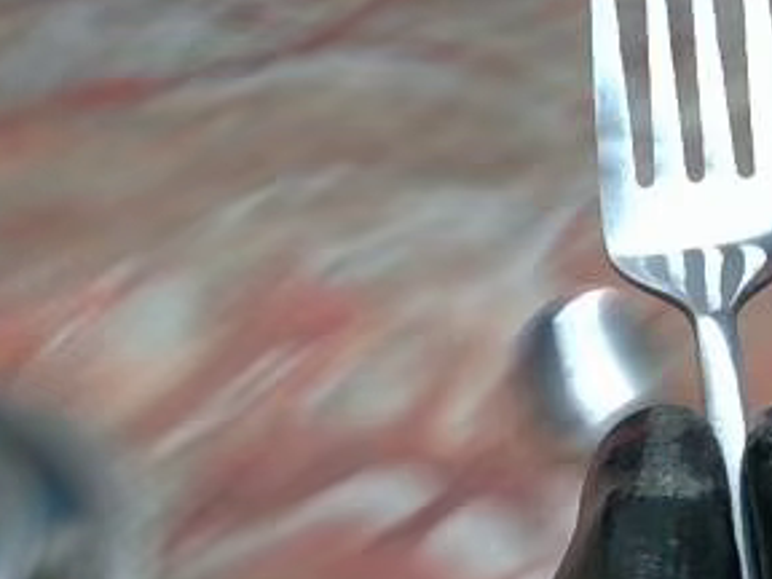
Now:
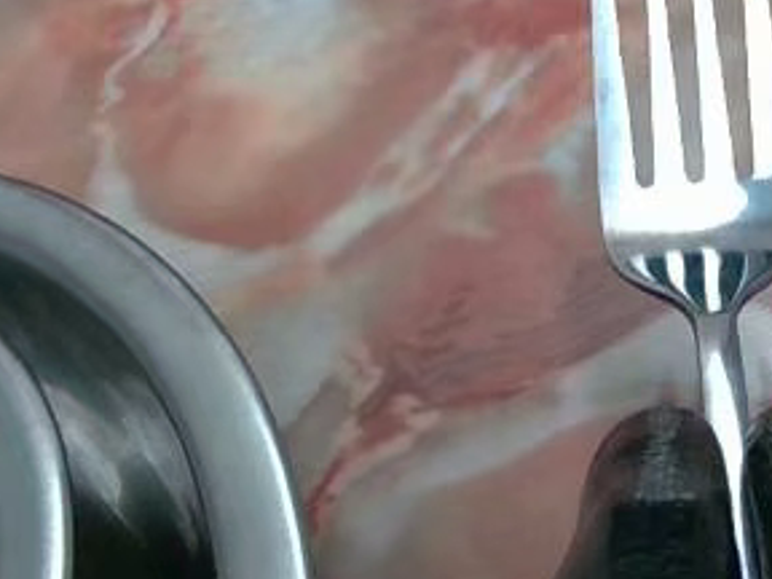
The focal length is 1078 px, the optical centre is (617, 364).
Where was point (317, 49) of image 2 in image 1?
[172, 348]
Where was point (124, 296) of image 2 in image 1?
[69, 434]
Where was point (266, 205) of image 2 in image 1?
[131, 430]
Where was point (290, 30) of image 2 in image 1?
[156, 338]
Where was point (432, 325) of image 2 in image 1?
[224, 488]
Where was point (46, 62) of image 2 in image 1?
out of view
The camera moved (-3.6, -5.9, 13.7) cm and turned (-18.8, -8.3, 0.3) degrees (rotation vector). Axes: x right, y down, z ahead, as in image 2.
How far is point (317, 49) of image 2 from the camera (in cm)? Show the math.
Match in image 1: (172, 348)
Lens distortion: small
Without the rotation = (172, 348) rotated by (18.8, 8.3, -0.3) degrees = (325, -9)
Shift in y = -9 − 49 = -58 px
Pixels from centre = -9 − 364 = -373 px
Depth = (focal length × move down − pixels from centre × move ahead) / shift = (1078 × (-5.9) − (-373) × 13.7) / (-58) = (-6360.2 − (-5110.1)) / (-58) = -1250.1 / (-58) = 21.6 cm
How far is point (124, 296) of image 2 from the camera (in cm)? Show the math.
Match in image 1: (69, 434)
Lens distortion: small
Without the rotation = (69, 434) rotated by (18.8, 8.3, -0.3) degrees = (240, 82)
Shift in y = 82 − 296 = -214 px
Pixels from centre = 82 − 364 = -282 px
Depth = (focal length × move down − pixels from centre × move ahead) / shift = (1078 × (-5.9) − (-282) × 13.7) / (-214) = (-6360.2 − (-3863.4)) / (-214) = -2496.8 / (-214) = 11.7 cm
